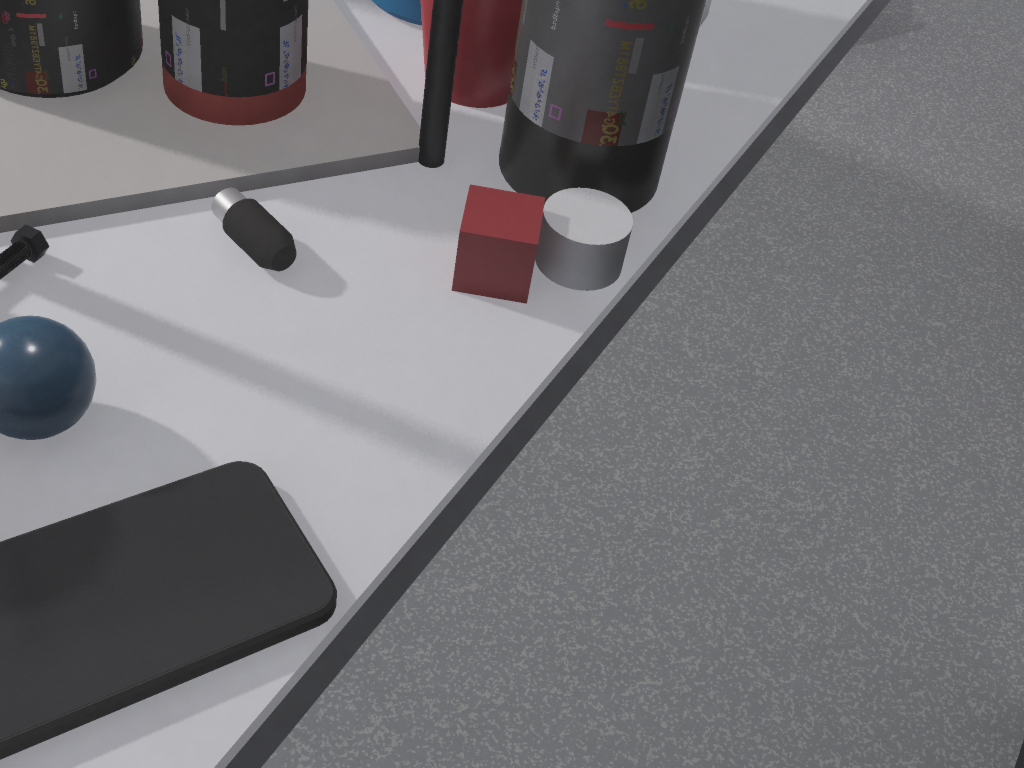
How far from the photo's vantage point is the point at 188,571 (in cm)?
42.6

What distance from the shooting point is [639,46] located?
53.7 centimetres

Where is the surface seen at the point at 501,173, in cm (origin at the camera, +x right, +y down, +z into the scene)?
(-0.5, -9.7, 61.4)

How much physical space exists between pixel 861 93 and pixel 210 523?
174.3 cm

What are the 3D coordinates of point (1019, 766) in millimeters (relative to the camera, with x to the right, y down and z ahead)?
(452, 341, 1182)

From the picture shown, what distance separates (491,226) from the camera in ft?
1.752

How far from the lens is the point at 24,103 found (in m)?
0.589

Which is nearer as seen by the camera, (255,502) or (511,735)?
(255,502)

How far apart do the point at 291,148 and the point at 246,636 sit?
0.843 feet

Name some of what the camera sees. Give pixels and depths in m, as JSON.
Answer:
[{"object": "cube", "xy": [498, 243], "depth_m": 0.531}, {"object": "plug", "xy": [254, 230], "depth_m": 0.536}]

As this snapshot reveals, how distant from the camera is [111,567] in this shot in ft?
1.390

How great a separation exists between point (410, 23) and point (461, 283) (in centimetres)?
21.1

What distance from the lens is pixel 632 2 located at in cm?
52.2

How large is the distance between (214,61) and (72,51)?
62mm

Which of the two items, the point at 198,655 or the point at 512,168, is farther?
the point at 512,168

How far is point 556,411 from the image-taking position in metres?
1.441

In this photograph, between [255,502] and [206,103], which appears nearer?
[255,502]

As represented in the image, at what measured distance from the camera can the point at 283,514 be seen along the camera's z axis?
0.448 meters
